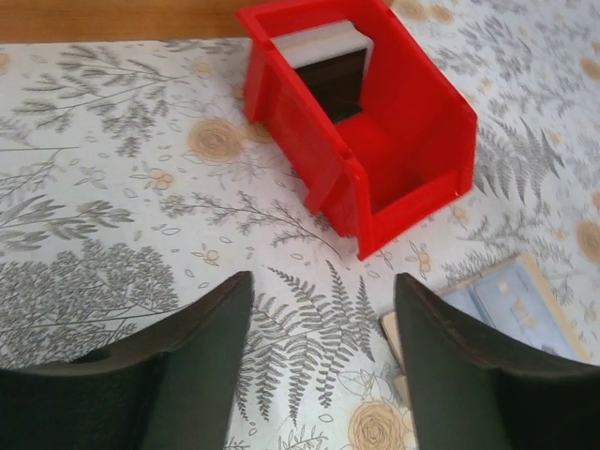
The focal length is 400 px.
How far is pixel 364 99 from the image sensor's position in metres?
0.353

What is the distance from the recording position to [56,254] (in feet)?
0.845

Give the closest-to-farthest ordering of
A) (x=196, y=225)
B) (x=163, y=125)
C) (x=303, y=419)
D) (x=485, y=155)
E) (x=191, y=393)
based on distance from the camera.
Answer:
(x=191, y=393) → (x=303, y=419) → (x=196, y=225) → (x=163, y=125) → (x=485, y=155)

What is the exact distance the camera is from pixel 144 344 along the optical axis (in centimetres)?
8.3

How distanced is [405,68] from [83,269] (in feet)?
0.870

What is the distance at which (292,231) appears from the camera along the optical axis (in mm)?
301

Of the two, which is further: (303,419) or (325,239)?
(325,239)

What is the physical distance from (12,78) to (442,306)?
0.331m

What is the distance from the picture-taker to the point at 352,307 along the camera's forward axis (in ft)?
0.945

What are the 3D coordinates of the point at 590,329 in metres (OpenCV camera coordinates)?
(0.254, 0.092, 0.331)

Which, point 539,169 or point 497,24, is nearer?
point 539,169

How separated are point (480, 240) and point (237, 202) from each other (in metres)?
0.209

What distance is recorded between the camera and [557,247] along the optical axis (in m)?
0.358

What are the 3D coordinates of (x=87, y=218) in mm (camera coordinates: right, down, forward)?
(-137, -4, 270)

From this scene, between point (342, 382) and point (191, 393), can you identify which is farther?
point (342, 382)

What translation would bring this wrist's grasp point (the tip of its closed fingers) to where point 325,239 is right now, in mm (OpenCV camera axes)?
(11, -9, 156)

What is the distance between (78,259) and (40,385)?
0.241m

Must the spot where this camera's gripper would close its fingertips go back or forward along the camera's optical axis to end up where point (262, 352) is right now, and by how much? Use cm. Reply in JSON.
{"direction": "forward", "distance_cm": 11.3}

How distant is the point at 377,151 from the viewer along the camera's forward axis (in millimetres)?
346

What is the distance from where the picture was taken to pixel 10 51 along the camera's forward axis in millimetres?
305

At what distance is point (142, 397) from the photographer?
0.064m

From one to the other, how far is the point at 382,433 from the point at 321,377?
5.4 cm

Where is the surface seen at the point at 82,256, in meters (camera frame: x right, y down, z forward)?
(-0.135, 0.020, 0.260)

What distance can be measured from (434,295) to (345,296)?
179 mm

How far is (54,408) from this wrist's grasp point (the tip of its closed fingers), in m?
0.107

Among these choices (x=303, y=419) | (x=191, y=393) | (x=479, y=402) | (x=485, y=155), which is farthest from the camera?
(x=485, y=155)

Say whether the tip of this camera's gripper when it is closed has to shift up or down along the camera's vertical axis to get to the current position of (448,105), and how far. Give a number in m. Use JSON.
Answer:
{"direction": "up", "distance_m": 0.108}
